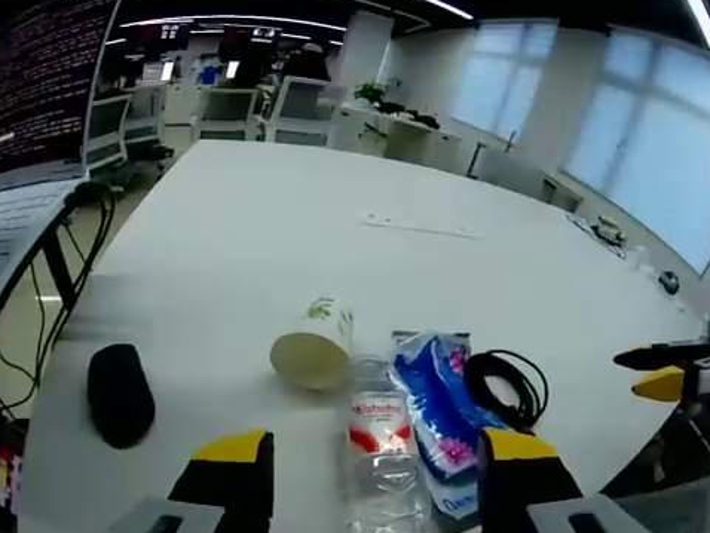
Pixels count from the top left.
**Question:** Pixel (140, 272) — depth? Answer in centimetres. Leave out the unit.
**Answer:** 35.2

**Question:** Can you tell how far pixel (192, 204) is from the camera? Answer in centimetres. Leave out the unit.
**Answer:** 53.7

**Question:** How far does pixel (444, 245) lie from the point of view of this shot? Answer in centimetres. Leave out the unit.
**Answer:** 61.8

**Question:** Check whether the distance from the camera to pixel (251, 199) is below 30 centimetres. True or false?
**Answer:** False.

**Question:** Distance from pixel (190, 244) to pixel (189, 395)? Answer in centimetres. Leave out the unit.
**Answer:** 26.2

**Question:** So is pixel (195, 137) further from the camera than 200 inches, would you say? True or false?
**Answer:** False.

